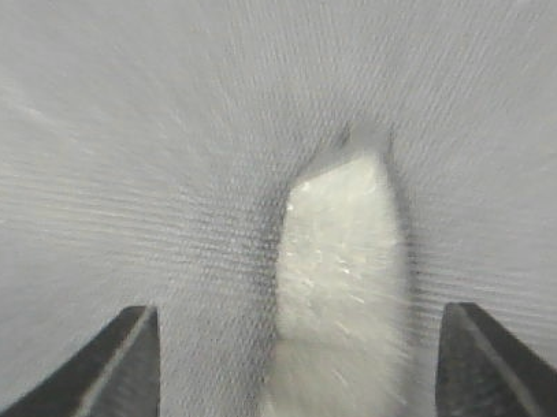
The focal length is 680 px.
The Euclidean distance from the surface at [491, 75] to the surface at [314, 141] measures 57 mm.
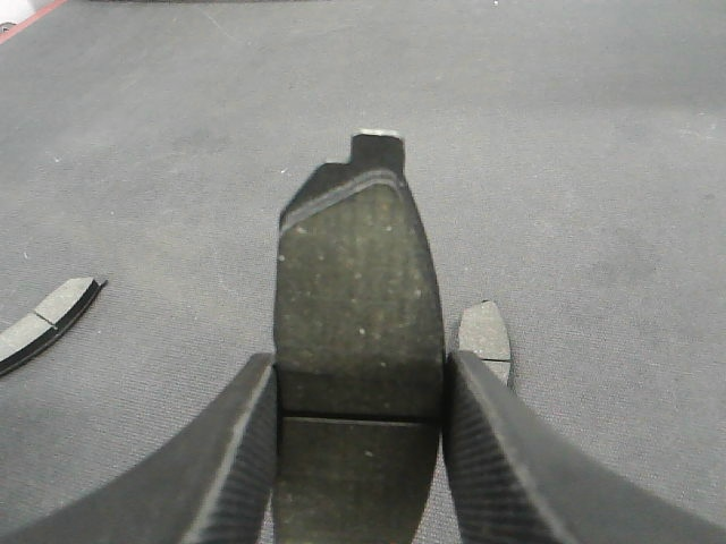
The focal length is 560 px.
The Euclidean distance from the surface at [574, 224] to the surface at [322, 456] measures 388 mm.
